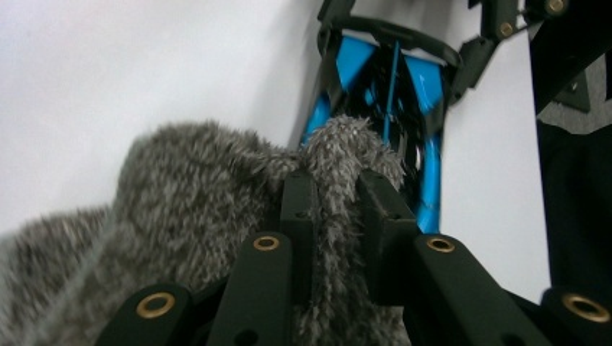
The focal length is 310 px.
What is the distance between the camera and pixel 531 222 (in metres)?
0.161

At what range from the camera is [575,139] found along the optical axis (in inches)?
12.30

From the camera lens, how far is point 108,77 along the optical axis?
15.9cm

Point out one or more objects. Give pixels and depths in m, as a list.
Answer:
- car (390, 80): 0.147 m

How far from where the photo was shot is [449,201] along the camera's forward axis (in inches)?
6.25

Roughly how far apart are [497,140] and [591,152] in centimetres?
15.7

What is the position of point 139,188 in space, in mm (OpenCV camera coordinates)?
(-55, 5, 103)

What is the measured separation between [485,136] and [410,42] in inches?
2.86

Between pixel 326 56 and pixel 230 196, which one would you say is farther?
pixel 326 56

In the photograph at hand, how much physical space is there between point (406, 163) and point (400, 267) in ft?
0.222

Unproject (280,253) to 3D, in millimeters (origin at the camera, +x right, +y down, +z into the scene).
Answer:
(-5, 17, 66)

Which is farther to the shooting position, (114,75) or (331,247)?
(114,75)

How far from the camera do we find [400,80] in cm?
14.8

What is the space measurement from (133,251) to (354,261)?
0.068 meters

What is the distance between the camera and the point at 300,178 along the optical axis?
95 mm

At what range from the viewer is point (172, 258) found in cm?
9.7

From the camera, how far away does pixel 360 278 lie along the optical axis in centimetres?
8.4

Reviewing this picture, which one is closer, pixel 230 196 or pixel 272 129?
pixel 230 196
